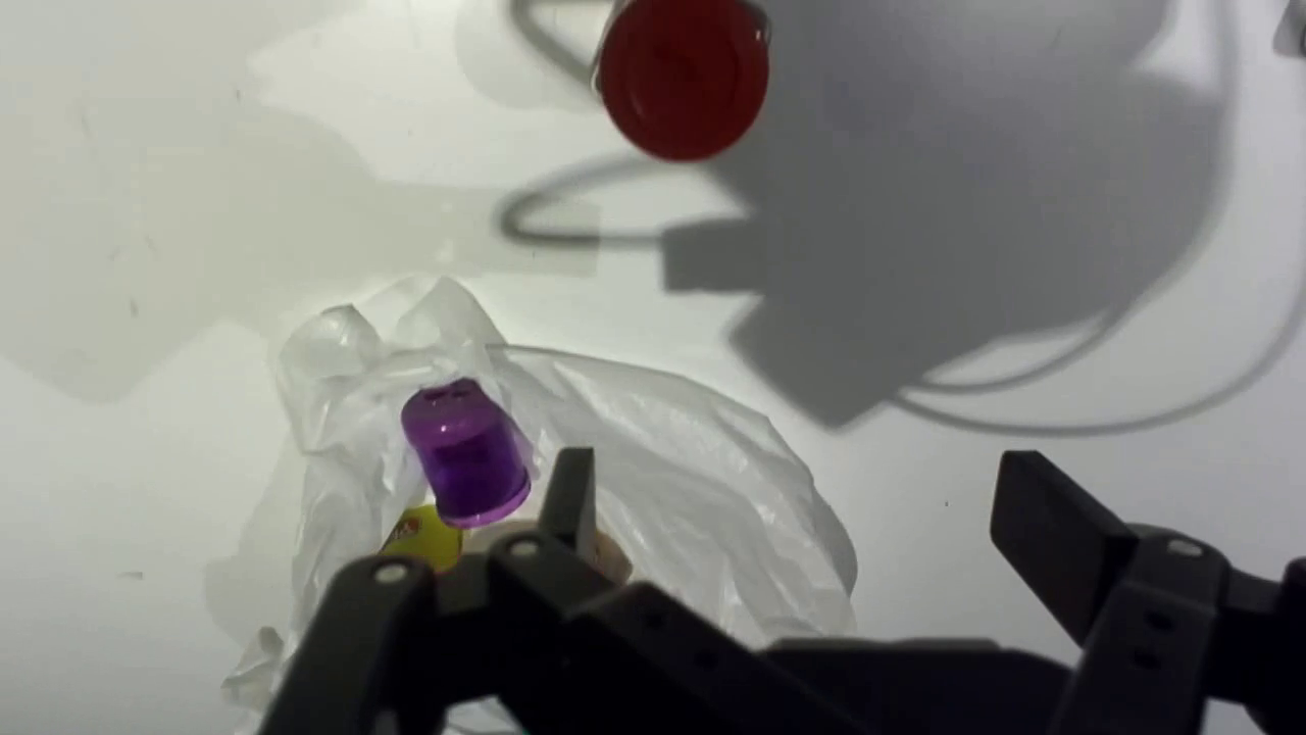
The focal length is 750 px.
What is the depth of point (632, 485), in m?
0.39
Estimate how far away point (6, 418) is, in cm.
36.7
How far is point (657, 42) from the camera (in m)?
0.19
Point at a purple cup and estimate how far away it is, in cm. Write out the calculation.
Position in the image: (460, 430)
Opposite edges: (442, 386), (497, 519)
Apparent span = √((497 − 442)² + (519 − 386)²) = 144 px
Real span ≈ 6.7 cm
Depth = focal length × real span ÷ apparent span = 750 × 6.7 ÷ 144 = 34.9 cm
